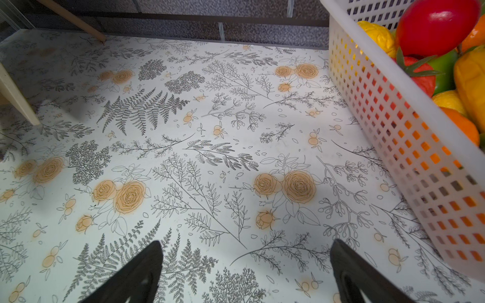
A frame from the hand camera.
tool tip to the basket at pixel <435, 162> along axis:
2.2 in
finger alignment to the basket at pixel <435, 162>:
right 5.9 in, up 0.8 in
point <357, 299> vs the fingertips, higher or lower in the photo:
lower
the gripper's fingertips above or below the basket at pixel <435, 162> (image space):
below
